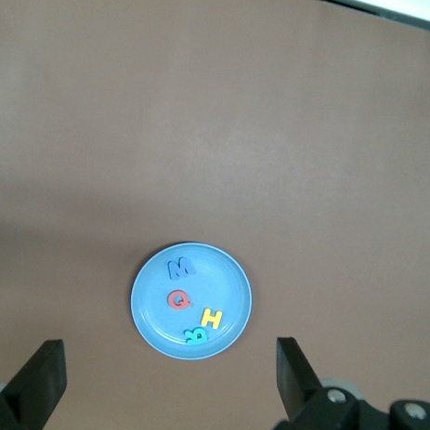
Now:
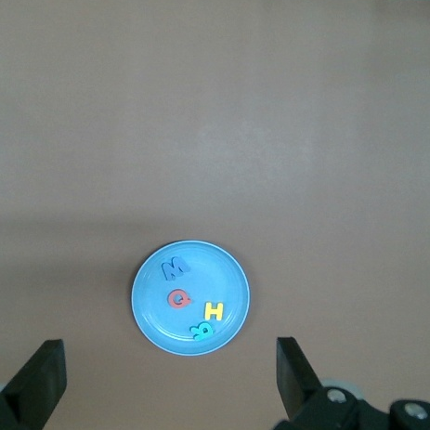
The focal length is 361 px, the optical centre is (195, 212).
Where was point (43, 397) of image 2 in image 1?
on the gripper
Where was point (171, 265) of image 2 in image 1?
[177, 264]
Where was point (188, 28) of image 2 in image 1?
[241, 28]
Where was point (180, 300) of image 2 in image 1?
[180, 301]
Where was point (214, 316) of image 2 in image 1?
[210, 323]
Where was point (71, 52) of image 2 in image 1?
[116, 29]
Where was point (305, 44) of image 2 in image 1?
[353, 67]
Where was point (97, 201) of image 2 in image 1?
[115, 186]
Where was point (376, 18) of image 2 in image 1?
[429, 55]
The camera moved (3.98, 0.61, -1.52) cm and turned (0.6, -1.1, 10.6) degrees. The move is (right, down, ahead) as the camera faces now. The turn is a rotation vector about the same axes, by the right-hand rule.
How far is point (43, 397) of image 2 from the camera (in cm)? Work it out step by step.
In image 1: it moves with the camera, so can't triangulate
Depth by eye ≈ 12.5 cm
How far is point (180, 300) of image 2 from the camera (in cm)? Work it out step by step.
In image 1: (180, 301)
Lens distortion: small
Corrected for the turn = (180, 301) rotated by (-0.6, 1.1, -10.6) degrees = (204, 306)
Parallax in x = 204 - 180 = 24 px
Pixels from centre = 204 - 195 = 9 px
Depth = (focal length × move right - pixels from centre × move ahead) / parallax = (361 × 3.98 - 9 × (-1.52)) / 24 = (1436.78 - (-13.68)) / 24 = 1450.46 / 24 = 60.4 cm
